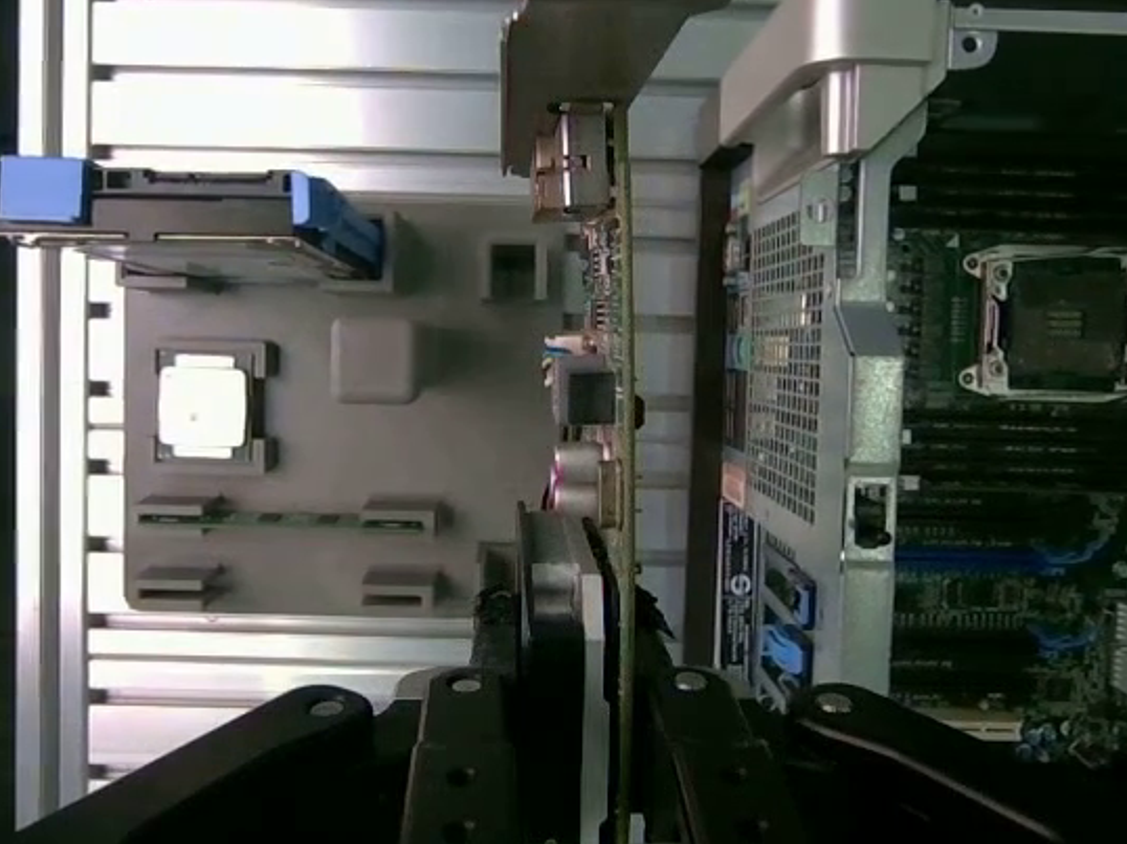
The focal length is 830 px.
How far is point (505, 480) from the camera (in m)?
0.415
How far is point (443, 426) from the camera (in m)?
0.414
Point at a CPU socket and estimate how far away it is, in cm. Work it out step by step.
Pixel: (1067, 311)
Opposite edges: (1057, 402), (1063, 247)
Span in the image = √((1063 - 1057)² + (402 - 247)²) = 155 px
Actual span ≈ 7.5 cm
Depth = focal length · actual span / span in the image = 830 · 7.5 / 155 = 40.2 cm
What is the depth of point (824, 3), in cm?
25.0
